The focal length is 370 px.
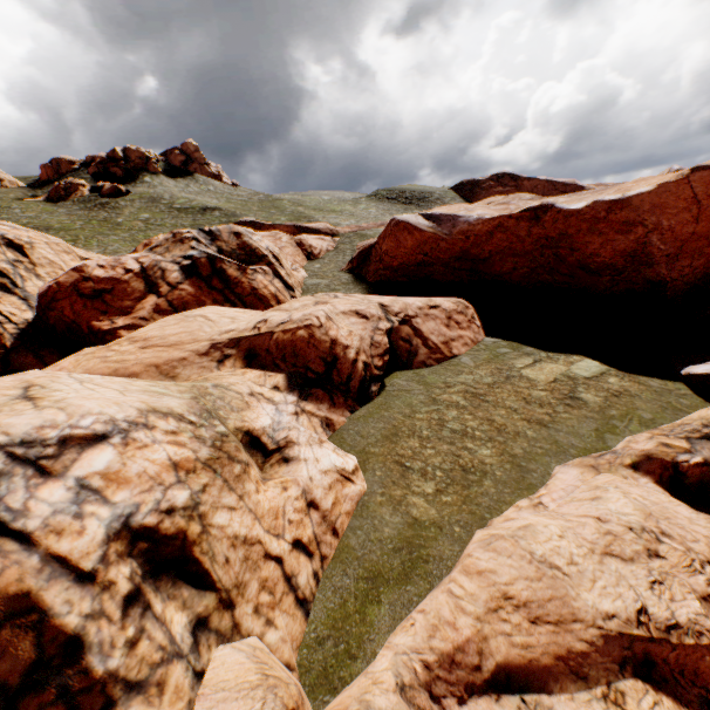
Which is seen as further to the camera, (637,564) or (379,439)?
(379,439)

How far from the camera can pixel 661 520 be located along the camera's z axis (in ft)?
30.5

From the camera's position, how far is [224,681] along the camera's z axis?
6395 mm

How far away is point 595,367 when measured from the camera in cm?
1979

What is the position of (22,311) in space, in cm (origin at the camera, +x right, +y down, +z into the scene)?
(-1925, -257, 2202)

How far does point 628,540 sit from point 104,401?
12199 millimetres

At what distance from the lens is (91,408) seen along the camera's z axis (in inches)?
305

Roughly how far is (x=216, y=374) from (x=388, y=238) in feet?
66.3

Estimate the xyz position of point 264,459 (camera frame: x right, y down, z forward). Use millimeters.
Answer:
(-2976, 3438, 12457)

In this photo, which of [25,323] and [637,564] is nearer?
[637,564]

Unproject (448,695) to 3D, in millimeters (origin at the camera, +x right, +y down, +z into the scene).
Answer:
(1704, 6195, 6928)

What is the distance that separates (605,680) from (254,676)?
6379 millimetres

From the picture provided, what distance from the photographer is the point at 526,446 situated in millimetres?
14667

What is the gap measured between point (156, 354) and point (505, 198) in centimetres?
3427

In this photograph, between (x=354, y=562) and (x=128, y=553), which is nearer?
(x=128, y=553)

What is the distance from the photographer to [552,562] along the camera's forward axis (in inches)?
322

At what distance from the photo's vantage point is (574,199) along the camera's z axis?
31.9m

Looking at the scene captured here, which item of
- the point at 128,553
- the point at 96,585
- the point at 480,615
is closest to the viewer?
the point at 96,585

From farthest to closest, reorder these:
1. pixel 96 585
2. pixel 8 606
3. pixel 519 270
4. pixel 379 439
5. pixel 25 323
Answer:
pixel 519 270, pixel 25 323, pixel 379 439, pixel 96 585, pixel 8 606

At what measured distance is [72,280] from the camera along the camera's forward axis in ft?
68.6

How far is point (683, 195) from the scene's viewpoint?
908 inches

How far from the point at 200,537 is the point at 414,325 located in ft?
52.0

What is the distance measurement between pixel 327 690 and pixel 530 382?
15.3 metres
